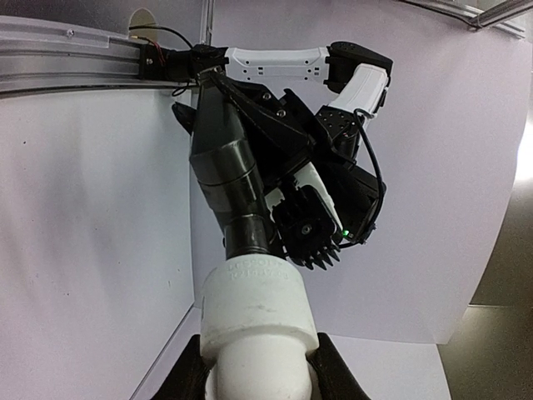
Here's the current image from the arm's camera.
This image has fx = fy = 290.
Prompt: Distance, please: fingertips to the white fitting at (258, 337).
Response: 2.5 cm

